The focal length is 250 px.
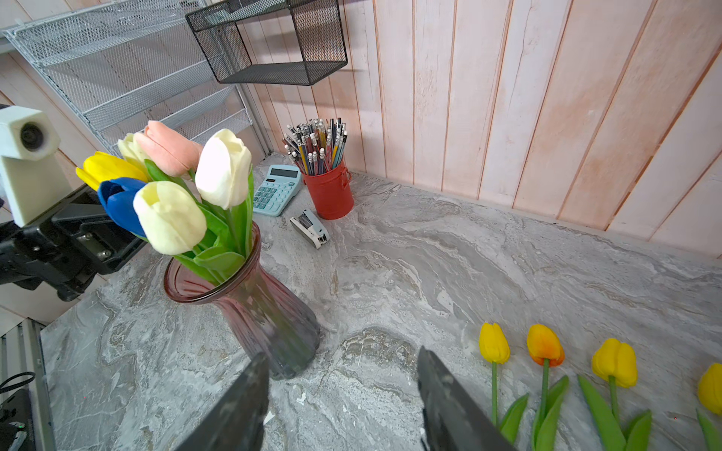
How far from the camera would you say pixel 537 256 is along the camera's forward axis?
1.319 ft

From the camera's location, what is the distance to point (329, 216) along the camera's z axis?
22.52 inches

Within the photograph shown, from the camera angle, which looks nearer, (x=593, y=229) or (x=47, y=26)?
(x=593, y=229)

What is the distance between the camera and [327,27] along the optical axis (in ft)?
1.477

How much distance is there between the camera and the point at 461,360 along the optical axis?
1.083 ft

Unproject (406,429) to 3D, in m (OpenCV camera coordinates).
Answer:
(0.071, 0.227, 0.296)

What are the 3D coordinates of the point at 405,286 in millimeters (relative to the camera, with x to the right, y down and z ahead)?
(99, 100, 421)

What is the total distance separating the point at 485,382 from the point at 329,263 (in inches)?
11.65

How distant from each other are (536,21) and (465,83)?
0.367ft

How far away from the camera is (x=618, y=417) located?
0.255 meters

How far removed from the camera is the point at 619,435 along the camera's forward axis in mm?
244

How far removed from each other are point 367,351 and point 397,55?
48.5 centimetres

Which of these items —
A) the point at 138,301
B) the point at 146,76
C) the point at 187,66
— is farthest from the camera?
the point at 187,66

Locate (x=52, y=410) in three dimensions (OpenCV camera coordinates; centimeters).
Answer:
(-48.7, 29.3, 41.7)

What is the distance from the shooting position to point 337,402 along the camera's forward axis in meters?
0.331

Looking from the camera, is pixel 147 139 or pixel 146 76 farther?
pixel 146 76

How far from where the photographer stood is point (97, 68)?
552 millimetres

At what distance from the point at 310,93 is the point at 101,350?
0.693m

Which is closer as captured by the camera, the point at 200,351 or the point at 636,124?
the point at 636,124

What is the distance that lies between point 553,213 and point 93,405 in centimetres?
83.9

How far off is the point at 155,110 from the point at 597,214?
94.4 centimetres

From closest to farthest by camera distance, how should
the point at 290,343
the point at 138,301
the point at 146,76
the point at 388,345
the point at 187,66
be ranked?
the point at 290,343
the point at 388,345
the point at 138,301
the point at 146,76
the point at 187,66

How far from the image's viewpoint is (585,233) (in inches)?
16.05
